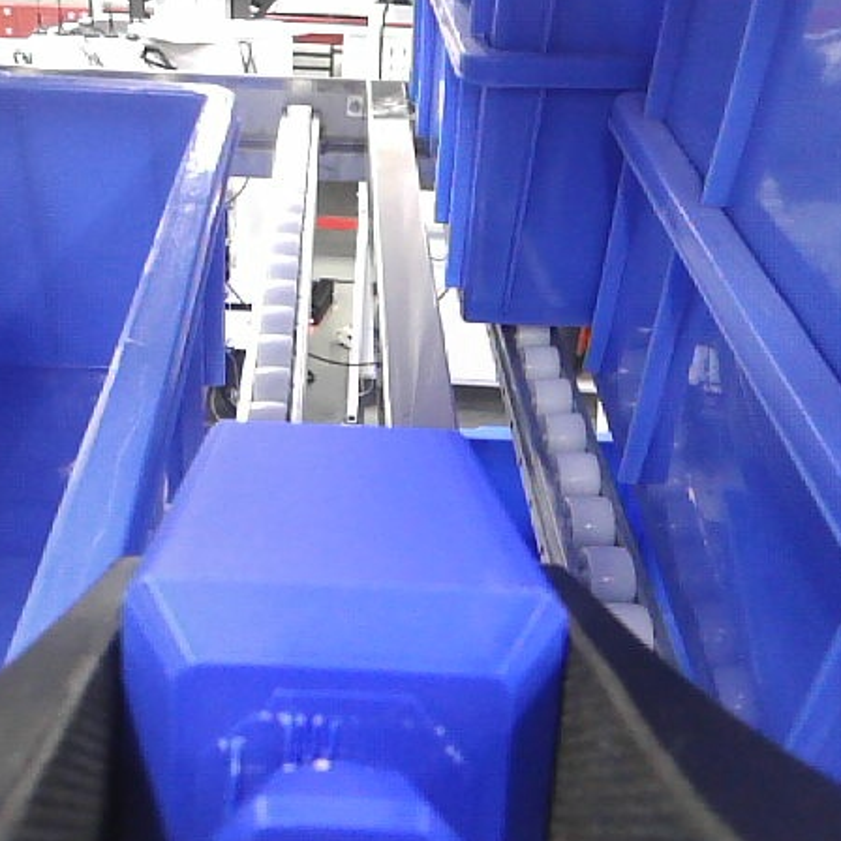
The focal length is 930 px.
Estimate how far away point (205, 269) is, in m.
0.356
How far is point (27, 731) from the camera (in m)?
0.076
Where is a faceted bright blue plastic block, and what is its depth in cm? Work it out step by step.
Position in the image: (346, 620)
Edge pixels: (124, 651), (562, 651)
Apparent span = 562 - 124 = 438 px
Real span ~ 4.3 cm
Depth = focal length * real span / apparent span = 930 * 4.3 / 438 = 9.1 cm
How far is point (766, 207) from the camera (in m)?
0.353
